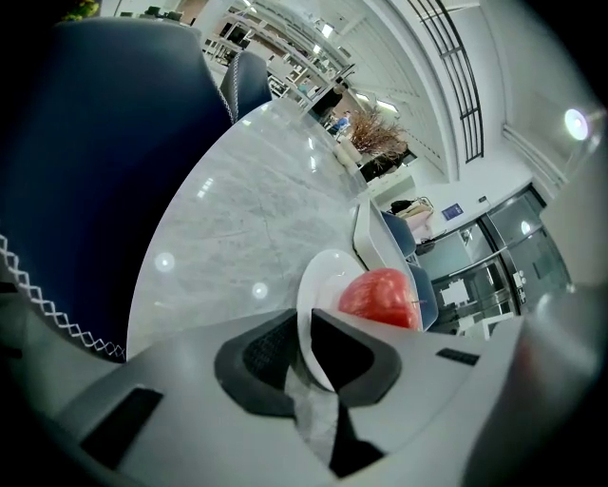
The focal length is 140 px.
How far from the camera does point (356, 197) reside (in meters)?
0.434

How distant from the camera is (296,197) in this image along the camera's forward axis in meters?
0.190

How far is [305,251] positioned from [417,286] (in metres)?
0.776

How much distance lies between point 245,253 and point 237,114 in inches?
15.25

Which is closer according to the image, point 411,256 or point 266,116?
point 266,116

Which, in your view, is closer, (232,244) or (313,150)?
(232,244)

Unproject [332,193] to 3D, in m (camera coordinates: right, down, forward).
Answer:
(0.060, -0.097, 0.288)

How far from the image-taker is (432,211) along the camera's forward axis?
2.432 metres

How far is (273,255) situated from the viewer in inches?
4.98

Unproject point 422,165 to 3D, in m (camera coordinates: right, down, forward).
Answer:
(3.414, -2.135, 3.150)

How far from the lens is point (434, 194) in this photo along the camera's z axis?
273.1 cm

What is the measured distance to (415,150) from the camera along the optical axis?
3.511m

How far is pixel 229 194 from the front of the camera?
0.119 metres

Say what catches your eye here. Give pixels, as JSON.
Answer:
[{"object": "tray", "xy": [372, 238]}, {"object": "plate", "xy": [320, 286]}, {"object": "apple", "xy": [380, 296]}]

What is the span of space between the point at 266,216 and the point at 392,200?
4501 mm

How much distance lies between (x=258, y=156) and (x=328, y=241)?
14.9 centimetres

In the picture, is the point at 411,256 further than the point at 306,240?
Yes

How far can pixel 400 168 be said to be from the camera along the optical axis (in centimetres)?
325.7
